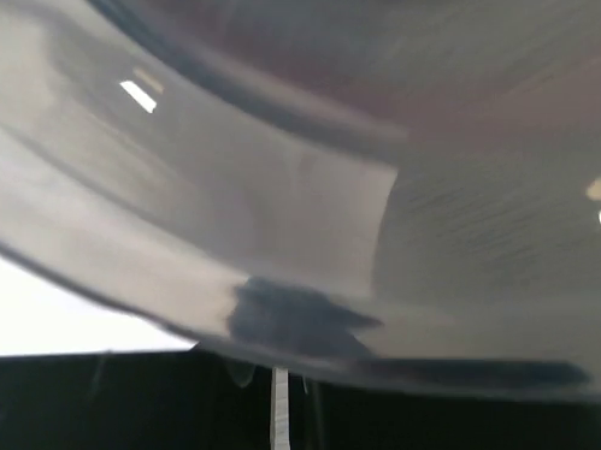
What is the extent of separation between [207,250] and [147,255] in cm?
2.2

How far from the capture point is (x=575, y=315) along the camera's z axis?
6.22 inches

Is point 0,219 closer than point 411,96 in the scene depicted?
No

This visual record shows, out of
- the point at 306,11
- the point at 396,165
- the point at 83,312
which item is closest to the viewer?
the point at 306,11

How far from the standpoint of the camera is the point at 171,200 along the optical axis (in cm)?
14.7

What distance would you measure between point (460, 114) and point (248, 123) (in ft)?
0.179

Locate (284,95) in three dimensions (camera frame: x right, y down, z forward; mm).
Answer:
(-4, -33, 120)

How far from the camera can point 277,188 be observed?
139 millimetres

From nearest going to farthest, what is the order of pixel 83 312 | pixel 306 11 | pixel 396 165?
pixel 306 11, pixel 396 165, pixel 83 312

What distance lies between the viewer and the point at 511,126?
11.9cm

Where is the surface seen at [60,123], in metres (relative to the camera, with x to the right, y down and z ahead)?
(-0.070, -0.030, 0.135)

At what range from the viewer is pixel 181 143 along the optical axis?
13.4 centimetres

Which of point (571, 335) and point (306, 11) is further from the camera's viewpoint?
point (571, 335)

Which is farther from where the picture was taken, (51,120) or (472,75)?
(51,120)

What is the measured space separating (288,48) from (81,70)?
57 millimetres

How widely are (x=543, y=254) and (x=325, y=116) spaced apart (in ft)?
0.261

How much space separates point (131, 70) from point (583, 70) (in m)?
0.110

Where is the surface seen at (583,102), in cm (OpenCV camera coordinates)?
(6.8, -2.9, 11.3)

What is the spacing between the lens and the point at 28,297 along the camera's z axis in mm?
182

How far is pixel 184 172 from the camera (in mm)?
140

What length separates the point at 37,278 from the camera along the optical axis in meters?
0.175

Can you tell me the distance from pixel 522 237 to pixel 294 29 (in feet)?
0.290

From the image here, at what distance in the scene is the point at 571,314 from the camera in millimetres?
158
